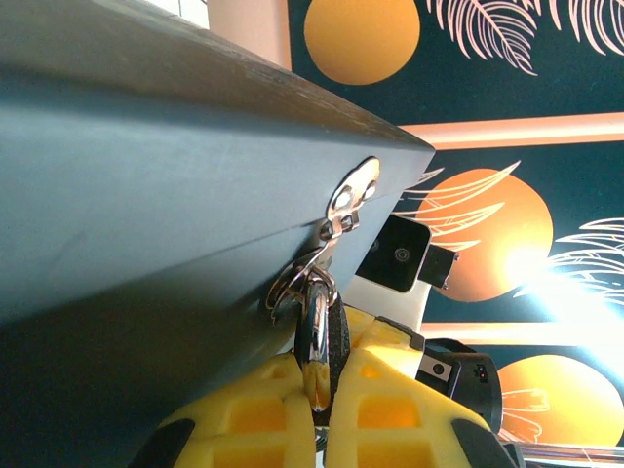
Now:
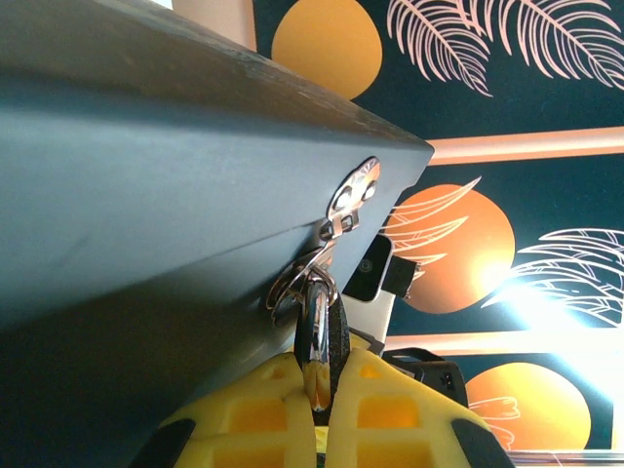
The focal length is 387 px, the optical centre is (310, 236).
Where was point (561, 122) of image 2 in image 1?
[612, 103]
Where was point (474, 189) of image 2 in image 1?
[512, 174]
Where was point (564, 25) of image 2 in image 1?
out of view
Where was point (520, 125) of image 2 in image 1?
[565, 106]
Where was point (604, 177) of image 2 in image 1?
out of view
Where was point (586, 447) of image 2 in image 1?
[618, 443]
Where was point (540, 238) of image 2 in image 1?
[581, 227]
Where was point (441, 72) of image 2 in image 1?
[482, 49]
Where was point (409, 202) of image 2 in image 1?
[442, 186]
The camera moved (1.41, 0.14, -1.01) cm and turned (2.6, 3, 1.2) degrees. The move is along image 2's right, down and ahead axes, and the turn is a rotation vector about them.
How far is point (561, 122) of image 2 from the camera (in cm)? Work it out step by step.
Match in image 1: (612, 103)
Lens distortion: small
Without the rotation = (612, 103) rotated by (-2.6, -3, -1.2) degrees = (574, 121)
Shift in x = 574 - 561 = 13 px
Pixels from centre = 574 - 310 = 264 px
Depth = (focal length * move right - pixels from centre * move ahead) / shift = (387 * 1.41 - 264 * (-1.01)) / 13 = (545.67 - (-266.64)) / 13 = 812.31 / 13 = 62.5 cm
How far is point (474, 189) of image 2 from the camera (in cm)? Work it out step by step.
Match in image 1: (512, 174)
Lens distortion: small
Without the rotation = (512, 174) rotated by (-2.6, -3, -1.2) degrees = (485, 189)
Shift in x = 485 - 474 = 11 px
Pixels from centre = 485 - 310 = 175 px
Depth = (focal length * move right - pixels from centre * move ahead) / shift = (387 * 1.41 - 175 * (-1.01)) / 11 = (545.67 - (-176.75)) / 11 = 722.42 / 11 = 65.7 cm
